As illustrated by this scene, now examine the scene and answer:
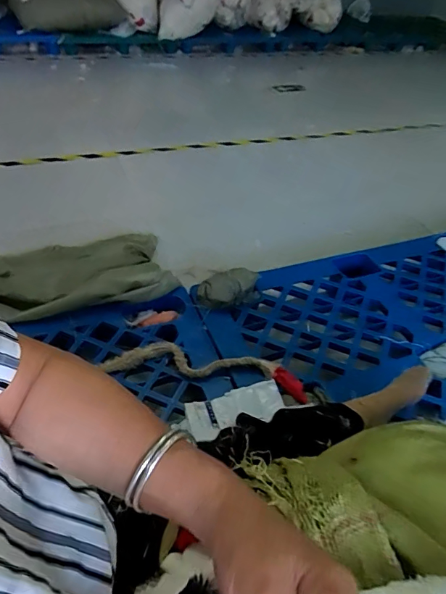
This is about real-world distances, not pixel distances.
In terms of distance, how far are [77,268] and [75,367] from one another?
44.25 inches

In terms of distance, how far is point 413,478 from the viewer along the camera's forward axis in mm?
463

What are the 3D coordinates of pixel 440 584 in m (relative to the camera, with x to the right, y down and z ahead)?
(0.194, 0.257, 0.375)

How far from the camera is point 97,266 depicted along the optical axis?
1426mm

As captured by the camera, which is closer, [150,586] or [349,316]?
[150,586]

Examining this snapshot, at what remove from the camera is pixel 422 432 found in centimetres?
52.4

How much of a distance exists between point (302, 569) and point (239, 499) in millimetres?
56

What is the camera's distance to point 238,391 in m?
1.019

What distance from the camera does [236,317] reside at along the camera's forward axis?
1.214 m

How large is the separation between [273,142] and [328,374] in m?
1.670

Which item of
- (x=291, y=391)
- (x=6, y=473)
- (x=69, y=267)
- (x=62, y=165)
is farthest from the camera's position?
(x=62, y=165)

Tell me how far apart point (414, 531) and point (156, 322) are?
89.9 cm

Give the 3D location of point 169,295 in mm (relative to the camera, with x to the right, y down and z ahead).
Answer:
(-163, -6, 1277)

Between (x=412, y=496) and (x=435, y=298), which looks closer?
(x=412, y=496)

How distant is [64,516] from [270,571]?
248 millimetres

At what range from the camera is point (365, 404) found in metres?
0.914

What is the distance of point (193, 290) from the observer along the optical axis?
1270 mm

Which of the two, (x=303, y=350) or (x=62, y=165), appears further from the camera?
(x=62, y=165)

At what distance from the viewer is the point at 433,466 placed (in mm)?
473

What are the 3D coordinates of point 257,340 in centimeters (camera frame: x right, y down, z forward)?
(9.8, 12.1, 117.6)

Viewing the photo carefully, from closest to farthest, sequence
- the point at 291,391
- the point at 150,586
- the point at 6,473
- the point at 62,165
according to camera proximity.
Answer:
the point at 6,473
the point at 150,586
the point at 291,391
the point at 62,165

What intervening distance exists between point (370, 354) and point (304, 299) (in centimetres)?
26.4

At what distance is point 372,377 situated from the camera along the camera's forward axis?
3.683ft
